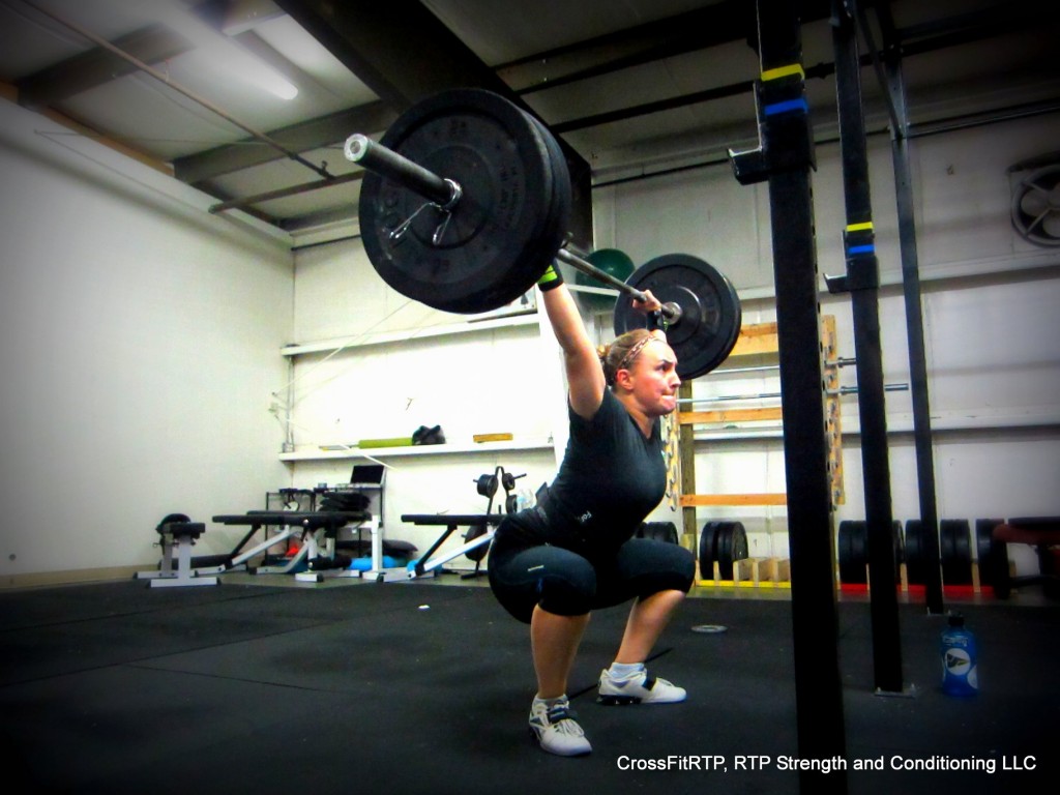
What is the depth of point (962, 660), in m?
1.91
